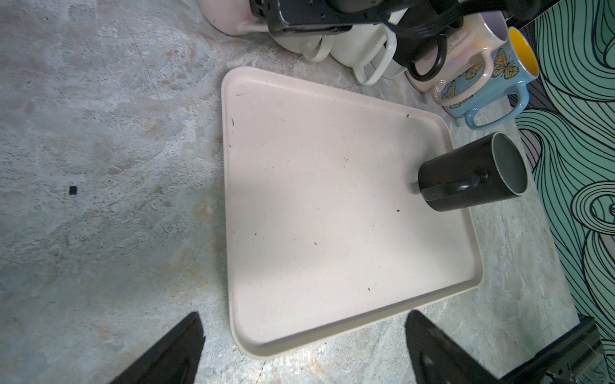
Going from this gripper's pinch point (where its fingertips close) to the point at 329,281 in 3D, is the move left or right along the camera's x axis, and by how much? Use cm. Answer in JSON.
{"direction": "right", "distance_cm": 2.9}

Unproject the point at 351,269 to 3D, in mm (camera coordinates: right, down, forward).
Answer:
(55, 76, 246)

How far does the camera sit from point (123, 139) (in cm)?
18.3

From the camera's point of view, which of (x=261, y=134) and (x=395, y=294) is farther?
(x=395, y=294)

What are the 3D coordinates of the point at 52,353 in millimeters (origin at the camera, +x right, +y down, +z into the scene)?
(-163, 95, 140)

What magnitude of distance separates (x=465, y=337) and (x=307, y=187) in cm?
30.3

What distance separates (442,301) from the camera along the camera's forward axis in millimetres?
301

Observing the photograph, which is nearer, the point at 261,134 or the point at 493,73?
the point at 261,134

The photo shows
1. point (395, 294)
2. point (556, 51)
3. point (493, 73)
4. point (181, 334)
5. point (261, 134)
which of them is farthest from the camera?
point (556, 51)

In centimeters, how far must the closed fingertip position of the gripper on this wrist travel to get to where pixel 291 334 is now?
12.9

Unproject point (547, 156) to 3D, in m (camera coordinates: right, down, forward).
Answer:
(0.637, -0.101, 0.562)

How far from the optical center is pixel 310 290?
22.0cm

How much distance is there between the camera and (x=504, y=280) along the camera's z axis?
0.377 metres

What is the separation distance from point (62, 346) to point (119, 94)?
0.601ft

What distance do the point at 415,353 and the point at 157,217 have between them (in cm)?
19.7

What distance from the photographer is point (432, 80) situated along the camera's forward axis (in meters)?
0.362

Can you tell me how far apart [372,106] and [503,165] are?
0.576 ft

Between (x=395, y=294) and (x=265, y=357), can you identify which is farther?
(x=395, y=294)

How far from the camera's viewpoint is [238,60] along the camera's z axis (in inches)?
9.74

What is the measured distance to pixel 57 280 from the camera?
0.486 feet

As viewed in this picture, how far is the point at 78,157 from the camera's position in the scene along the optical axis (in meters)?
0.168

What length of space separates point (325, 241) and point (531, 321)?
44.2 centimetres

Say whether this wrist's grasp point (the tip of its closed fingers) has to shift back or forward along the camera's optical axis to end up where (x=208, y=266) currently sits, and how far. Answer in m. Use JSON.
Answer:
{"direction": "forward", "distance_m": 0.094}

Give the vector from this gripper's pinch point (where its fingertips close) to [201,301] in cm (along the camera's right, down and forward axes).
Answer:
(-8.4, 3.0, 8.6)

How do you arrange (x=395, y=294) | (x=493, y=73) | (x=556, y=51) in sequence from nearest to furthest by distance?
(x=395, y=294) < (x=493, y=73) < (x=556, y=51)

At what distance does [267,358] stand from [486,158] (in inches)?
12.06

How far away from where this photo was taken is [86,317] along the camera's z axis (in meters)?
0.150
